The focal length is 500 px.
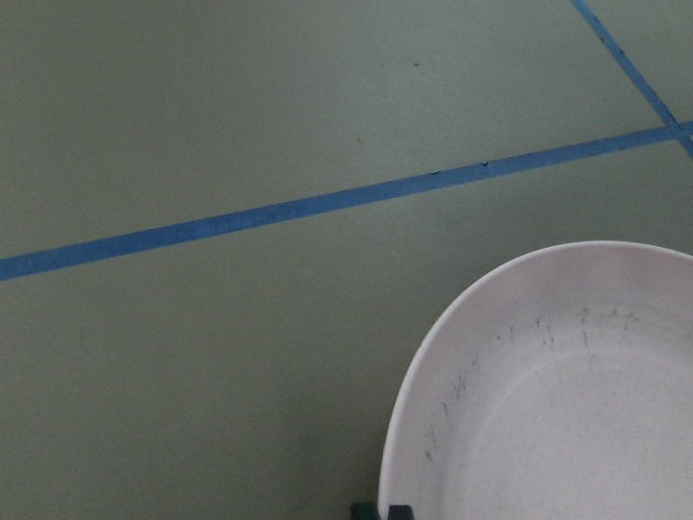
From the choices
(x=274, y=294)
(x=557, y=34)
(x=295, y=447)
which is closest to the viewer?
(x=295, y=447)

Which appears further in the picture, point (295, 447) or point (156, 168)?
point (156, 168)

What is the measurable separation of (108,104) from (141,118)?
0.02 m

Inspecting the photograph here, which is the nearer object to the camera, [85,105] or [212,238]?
[212,238]

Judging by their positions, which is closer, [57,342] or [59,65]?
[57,342]

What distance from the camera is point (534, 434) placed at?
8.10 inches

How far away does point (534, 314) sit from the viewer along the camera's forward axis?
213 mm

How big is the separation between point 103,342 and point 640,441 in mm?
225

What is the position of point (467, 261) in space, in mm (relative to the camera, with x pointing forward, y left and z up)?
(246, -59, 1)

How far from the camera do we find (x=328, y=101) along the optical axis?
282 millimetres

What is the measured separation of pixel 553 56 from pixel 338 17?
145 millimetres

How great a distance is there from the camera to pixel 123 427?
18.7 centimetres

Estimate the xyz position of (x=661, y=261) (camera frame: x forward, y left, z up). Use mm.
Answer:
(212, -132, 1)

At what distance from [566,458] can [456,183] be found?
141 millimetres

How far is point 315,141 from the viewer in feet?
0.87

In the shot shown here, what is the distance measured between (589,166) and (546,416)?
0.510 ft

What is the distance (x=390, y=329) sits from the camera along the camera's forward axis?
0.22 metres

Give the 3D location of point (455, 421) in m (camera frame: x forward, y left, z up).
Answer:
(0.195, -0.042, -0.062)

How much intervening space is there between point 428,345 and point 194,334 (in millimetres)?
95

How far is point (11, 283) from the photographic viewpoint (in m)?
0.20

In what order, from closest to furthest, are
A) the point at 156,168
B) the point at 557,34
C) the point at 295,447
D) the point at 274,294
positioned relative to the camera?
the point at 295,447, the point at 274,294, the point at 156,168, the point at 557,34

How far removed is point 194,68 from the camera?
0.907 ft

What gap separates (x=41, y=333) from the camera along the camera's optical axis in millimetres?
198
